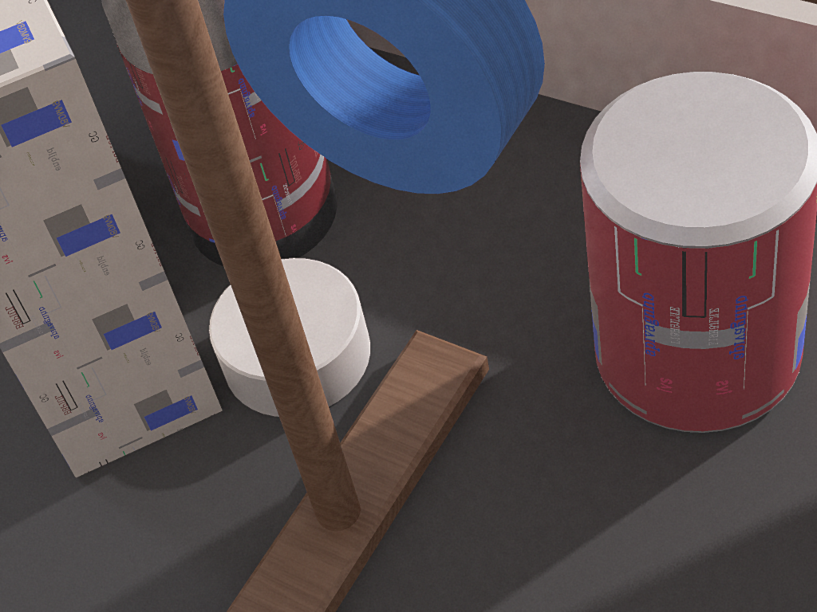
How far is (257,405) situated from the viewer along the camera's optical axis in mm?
580

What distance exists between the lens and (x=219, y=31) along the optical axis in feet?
1.74

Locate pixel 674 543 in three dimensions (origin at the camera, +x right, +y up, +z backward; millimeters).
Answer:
(89, -80, -528)

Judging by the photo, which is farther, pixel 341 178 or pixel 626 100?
pixel 341 178

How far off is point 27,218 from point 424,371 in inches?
6.31

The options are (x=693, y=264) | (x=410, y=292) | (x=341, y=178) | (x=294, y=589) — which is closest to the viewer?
(x=693, y=264)

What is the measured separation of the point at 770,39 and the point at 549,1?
91mm

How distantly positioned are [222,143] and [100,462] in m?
0.22

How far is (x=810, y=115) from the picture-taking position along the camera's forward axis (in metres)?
0.60

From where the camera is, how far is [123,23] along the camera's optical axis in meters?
0.54

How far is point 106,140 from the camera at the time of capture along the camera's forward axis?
0.47 m

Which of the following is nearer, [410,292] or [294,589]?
[294,589]

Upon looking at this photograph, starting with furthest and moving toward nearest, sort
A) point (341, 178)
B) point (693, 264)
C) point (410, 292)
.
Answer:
1. point (341, 178)
2. point (410, 292)
3. point (693, 264)

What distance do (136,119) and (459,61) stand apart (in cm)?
42.3

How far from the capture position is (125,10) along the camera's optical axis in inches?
20.98

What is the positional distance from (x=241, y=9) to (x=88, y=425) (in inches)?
11.03

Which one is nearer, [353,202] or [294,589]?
[294,589]

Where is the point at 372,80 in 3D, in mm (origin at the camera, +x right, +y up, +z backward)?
(-8, 47, -329)

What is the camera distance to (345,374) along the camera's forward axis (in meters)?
0.57

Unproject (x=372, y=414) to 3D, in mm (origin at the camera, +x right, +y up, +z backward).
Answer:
(-13, -39, -562)

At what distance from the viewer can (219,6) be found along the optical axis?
52.8cm

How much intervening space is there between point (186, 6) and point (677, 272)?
0.19 metres

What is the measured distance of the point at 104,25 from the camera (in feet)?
2.40
